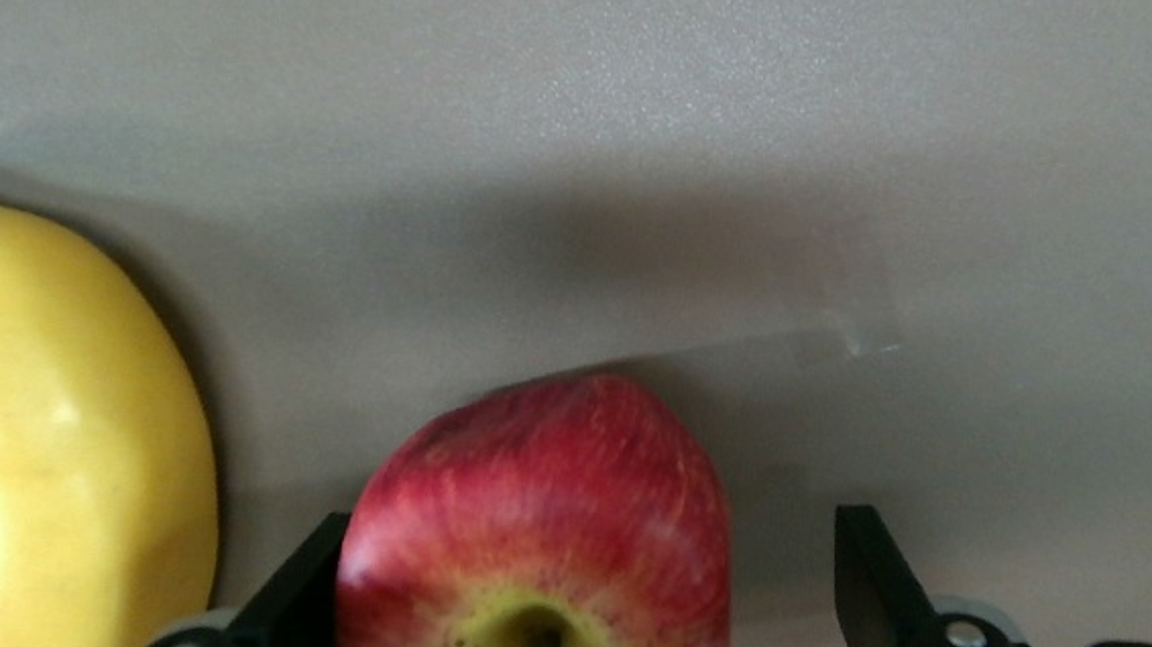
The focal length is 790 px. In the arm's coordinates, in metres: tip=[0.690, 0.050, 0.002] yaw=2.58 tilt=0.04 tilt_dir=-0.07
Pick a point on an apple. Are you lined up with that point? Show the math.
Apple: at (534, 546)
Spot straight below the gripper: (608, 526)
Gap right in the picture ~ -0.007 m
Gap up in the picture ~ 0.019 m (measured parallel to the ground, though from here the point appears below the landing spot)
Picture right, in the arm's axes = (cos(yaw), sin(yaw)) = (cos(2.58), sin(2.58)) = (-0.846, 0.533)
Picture up, in the arm's axes = (-sin(yaw), cos(yaw)) = (-0.533, -0.846)
Move = gap right * picture right + gap up * picture up = -0.007 * (-0.846, 0.533) + 0.019 * (-0.533, -0.846) = (-0.004, -0.020) m
New position = tip + move = (0.690, 0.050) + (-0.004, -0.020) = (0.686, 0.030) m
Distance to move = sqrt((-0.004)**2 + (-0.020)**2) = 0.02040 m
Lined up (within 0.02 m)? 0.02040 >= 0.02, so no
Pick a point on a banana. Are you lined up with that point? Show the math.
Banana: at (92, 446)
Spot straight below the gripper: (608, 526)
Gap right in the picture ~ -0.098 m
Gap up in the picture ~ 0.023 m
Picture right, in the arm's axes = (cos(yaw), sin(yaw)) = (cos(2.58), sin(2.58)) = (-0.846, 0.533)
Picture up, in the arm's axes = (-sin(yaw), cos(yaw)) = (-0.533, -0.846)
Move = gap right * picture right + gap up * picture up = -0.098 * (-0.846, 0.533) + 0.023 * (-0.533, -0.846) = (0.071, -0.072) m
New position = tip + move = (0.690, 0.050) + (0.071, -0.072) = (0.761, -0.022) m
Distance to move = sqrt(0.071**2 + (-0.072)**2) = 0.101 m
Lined up (within 0.02 m)? 0.101 >= 0.02, so no
